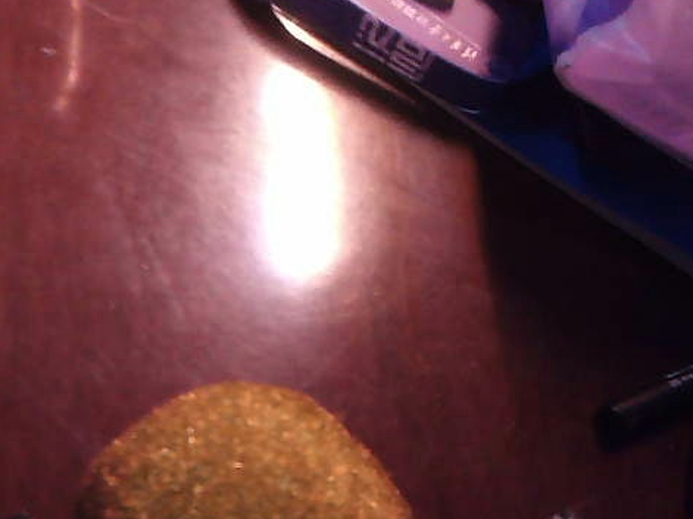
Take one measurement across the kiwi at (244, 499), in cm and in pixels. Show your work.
Real size ≈ 5.5 cm
Edges: (81, 499), (405, 499)
Size in the image = 405 − 81 = 324 px
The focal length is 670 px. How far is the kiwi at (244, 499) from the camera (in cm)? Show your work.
Distance = focal length × real size ÷ size in the image = 670 × 5.5 ÷ 324 = 11.4 cm
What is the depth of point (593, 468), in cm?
18.7
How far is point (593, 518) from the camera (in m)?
0.180
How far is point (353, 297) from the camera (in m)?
0.186
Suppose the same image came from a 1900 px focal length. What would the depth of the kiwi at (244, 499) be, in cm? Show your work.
Distance = focal length × real size ÷ size in the image = 1900 × 5.5 ÷ 324 = 32.3 cm
